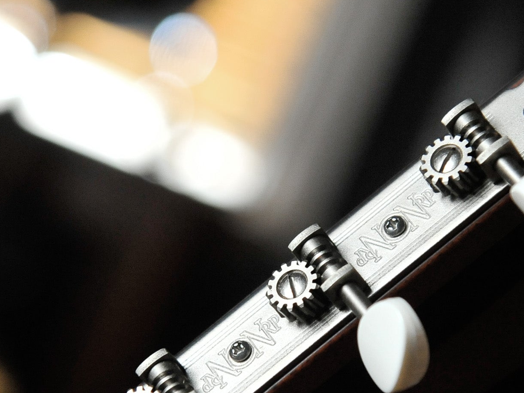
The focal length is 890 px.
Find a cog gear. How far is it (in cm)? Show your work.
Pixel: (296, 292)
Edge pixels: (282, 266), (310, 319)
Size in pixels = sqrt((310 - 282)**2 + (319 - 266)**2) = 60 px
True size ~ 1.1 cm
Distance = focal length * true size / size in pixels = 890 * 1.1 / 60 = 16.3 cm
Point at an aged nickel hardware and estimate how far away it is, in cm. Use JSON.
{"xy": [366, 256], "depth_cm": 16.7}
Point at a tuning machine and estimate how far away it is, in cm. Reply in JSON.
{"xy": [504, 157], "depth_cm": 16.0}
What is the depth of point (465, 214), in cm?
16.4
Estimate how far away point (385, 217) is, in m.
0.168
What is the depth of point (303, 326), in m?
0.169
